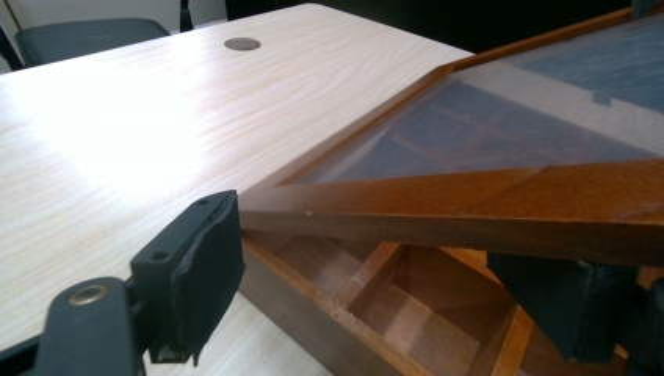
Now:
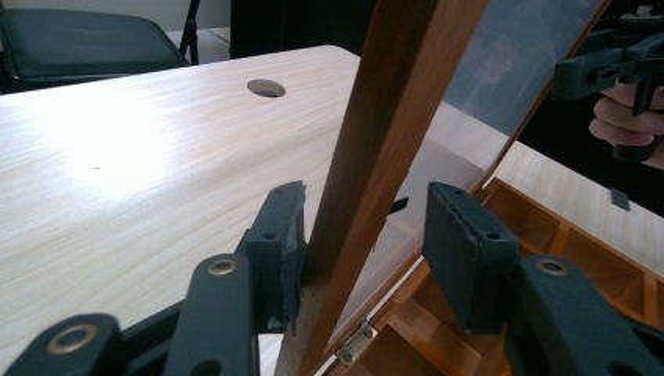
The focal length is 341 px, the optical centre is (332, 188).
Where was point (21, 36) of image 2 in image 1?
[38, 50]
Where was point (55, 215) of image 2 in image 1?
[56, 149]
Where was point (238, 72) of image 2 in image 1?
[218, 34]
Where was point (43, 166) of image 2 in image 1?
[44, 118]
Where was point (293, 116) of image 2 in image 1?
[266, 63]
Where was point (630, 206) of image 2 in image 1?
[615, 103]
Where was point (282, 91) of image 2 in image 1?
[257, 45]
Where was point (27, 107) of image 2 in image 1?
[30, 78]
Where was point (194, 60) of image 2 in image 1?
hidden
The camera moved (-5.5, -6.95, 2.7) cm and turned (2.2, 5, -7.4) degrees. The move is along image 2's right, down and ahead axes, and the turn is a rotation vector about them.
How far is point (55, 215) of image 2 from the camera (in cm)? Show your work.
Same point in image 1: (56, 149)
Lens distortion: small
Without the rotation = (56, 149) rotated by (-2.2, -5, 7.4) degrees = (12, 120)
Shift in y = 120 - 215 = -95 px
Pixels from centre = 120 - 188 = -68 px
Depth = (focal length × move down - pixels from centre × move ahead) / shift = (341 × (-6.95) - (-68) × 2.7) / (-95) = (-2369.95 - (-183.6)) / (-95) = -2186.35 / (-95) = 23.0 cm
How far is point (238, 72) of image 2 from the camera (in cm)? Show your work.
Same point in image 1: (218, 34)
Lens distortion: small
Without the rotation = (218, 34) rotated by (-2.2, -5, 7.4) degrees = (207, 30)
Shift in y = 30 - 72 = -42 px
Pixels from centre = 30 - 188 = -158 px
Depth = (focal length × move down - pixels from centre × move ahead) / shift = (341 × (-6.95) - (-158) × 2.7) / (-42) = (-2369.95 - (-426.6)) / (-42) = -1943.35 / (-42) = 46.3 cm
